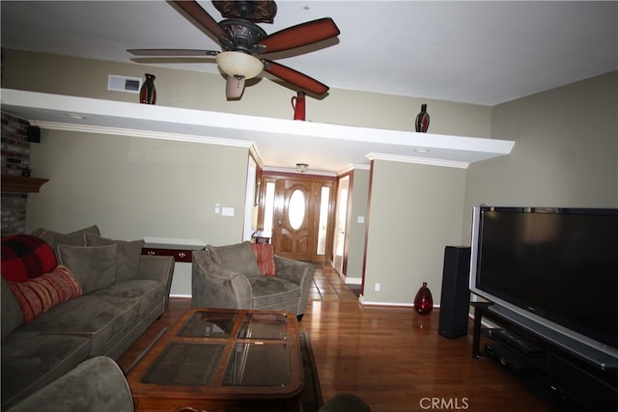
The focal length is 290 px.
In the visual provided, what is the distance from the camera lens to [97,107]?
308cm

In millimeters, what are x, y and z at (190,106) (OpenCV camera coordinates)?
(-1472, -1238, 3609)

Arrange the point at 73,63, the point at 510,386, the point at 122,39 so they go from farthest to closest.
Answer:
the point at 73,63 → the point at 122,39 → the point at 510,386

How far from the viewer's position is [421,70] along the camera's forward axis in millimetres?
3047

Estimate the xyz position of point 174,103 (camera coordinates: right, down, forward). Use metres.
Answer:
(-1.67, -1.27, 3.59)

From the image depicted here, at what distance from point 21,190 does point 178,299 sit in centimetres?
222

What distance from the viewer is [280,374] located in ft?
5.50

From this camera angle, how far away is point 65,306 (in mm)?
2207

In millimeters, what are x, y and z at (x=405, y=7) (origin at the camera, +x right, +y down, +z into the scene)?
(681, -1409, 2055)

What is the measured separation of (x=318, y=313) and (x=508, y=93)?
353 cm

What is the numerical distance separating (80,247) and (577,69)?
4.74 m

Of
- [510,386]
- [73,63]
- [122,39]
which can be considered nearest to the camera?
[510,386]

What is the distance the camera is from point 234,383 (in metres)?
1.56

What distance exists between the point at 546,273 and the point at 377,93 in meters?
2.73

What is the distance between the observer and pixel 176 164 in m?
3.88

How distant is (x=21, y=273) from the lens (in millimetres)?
2051

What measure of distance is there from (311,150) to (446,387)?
321 cm

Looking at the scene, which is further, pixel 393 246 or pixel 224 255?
pixel 393 246

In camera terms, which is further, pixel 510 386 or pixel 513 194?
pixel 513 194

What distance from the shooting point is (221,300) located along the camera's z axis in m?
2.90

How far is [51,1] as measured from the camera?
237cm

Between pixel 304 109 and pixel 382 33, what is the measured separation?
1.23 meters

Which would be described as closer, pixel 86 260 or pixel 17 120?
pixel 86 260
